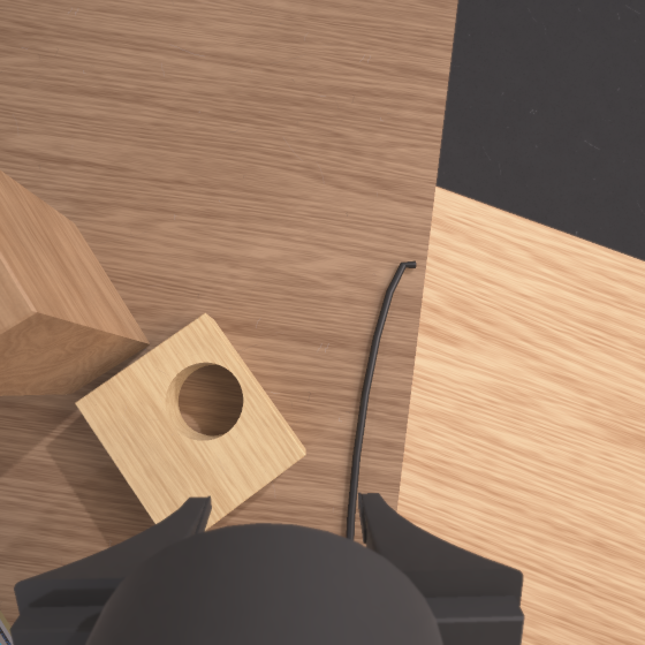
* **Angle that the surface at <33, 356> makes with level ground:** 90°
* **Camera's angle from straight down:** 8°
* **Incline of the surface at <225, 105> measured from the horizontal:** 0°
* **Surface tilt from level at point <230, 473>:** 0°
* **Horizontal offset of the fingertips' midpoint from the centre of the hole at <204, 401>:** 4.9 cm
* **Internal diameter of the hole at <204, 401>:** 3.7 cm
